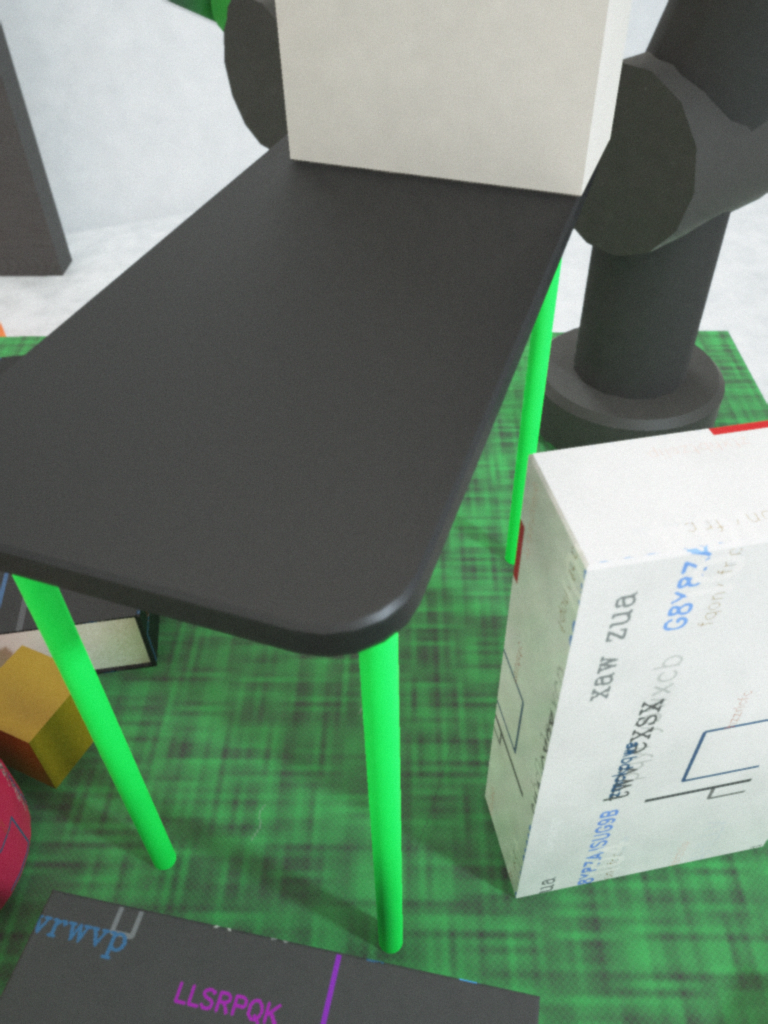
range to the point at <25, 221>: 2229 millimetres.
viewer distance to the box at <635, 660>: 198 millimetres.
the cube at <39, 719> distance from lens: 305 millimetres.
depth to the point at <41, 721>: 304 millimetres.
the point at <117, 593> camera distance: 142 millimetres.
